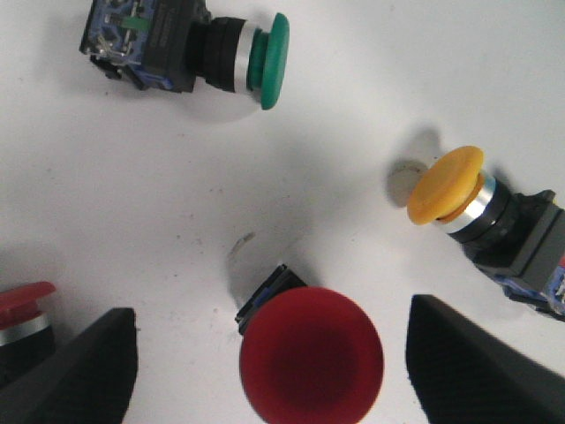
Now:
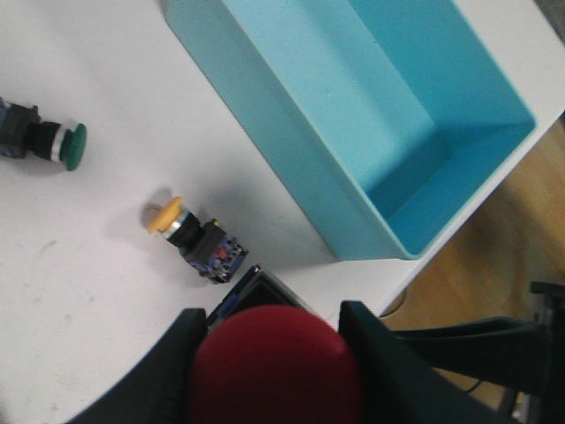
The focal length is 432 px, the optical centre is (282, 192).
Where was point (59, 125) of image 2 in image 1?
[243, 22]
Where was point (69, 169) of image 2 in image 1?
[265, 105]
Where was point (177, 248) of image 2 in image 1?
[460, 244]
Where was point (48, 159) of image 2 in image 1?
[229, 89]
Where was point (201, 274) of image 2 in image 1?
[513, 297]
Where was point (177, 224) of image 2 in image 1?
[476, 209]
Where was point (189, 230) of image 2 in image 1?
[501, 221]
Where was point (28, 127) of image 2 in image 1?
[192, 32]
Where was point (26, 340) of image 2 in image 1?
[220, 405]
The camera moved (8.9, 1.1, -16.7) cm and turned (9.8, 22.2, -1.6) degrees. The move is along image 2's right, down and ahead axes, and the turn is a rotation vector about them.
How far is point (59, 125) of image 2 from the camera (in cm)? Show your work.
Same point in image 1: (243, 22)
Lens distortion: small
With the camera's turn undone = (243, 22) rotated by (-9.8, -22.2, 1.6) degrees = (70, 86)
Parallax in y = 86 - 125 = -39 px
Pixels from centre = 86 - 192 = -106 px
Depth = (focal length × move down - pixels from centre × move ahead) / parallax = (432 × 1.1 - (-106) × (-16.7)) / (-39) = (475.2 - 1770.2) / (-39) = -1295 / (-39) = 33.2 cm
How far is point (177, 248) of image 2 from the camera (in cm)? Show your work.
Same point in image 1: (460, 244)
Lens distortion: small
With the camera's turn undone = (460, 244) rotated by (-9.8, -22.2, 1.6) degrees = (284, 318)
Parallax in x = 284 - 177 = 107 px
Pixels from centre = 284 - 282 = 2 px
Depth = (focal length × move right - pixels from centre × move ahead) / parallax = (432 × 8.9 - 2 × (-16.7)) / 107 = (3844.8 - (-33.4)) / 107 = 3878.2 / 107 = 36.2 cm
